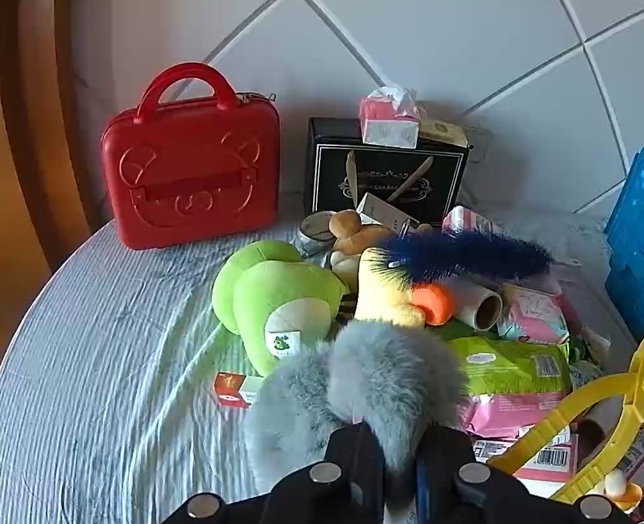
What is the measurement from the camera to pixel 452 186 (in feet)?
2.30

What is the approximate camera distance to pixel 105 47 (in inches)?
24.09

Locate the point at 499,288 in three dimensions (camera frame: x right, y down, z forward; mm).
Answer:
(218, 31, 449)

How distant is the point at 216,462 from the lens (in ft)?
1.28

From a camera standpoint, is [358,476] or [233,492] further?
[233,492]

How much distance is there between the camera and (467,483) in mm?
69

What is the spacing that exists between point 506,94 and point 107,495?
952 mm

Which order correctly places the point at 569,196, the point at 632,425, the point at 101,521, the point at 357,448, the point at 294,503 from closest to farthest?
the point at 294,503 < the point at 357,448 < the point at 632,425 < the point at 101,521 < the point at 569,196

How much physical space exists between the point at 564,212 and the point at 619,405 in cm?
63.5

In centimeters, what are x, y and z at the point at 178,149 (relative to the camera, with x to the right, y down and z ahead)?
(-22.5, -17.3, 56.3)

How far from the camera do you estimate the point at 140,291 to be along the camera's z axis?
1.952 ft

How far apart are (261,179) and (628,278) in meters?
0.65

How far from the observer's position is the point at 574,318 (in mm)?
494

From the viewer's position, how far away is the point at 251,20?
2.036 ft

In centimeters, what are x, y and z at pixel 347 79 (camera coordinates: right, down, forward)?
(3.7, -35.2, 70.1)

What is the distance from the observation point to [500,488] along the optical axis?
0.07 metres

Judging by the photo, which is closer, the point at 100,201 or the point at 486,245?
the point at 486,245

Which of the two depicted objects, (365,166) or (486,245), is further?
(365,166)

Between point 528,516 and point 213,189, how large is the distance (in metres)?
0.63

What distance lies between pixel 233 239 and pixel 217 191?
0.354 ft

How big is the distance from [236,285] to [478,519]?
0.40 m

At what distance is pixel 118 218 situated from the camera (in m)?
0.59

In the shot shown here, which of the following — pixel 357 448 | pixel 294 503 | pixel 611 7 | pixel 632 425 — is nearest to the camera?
pixel 294 503
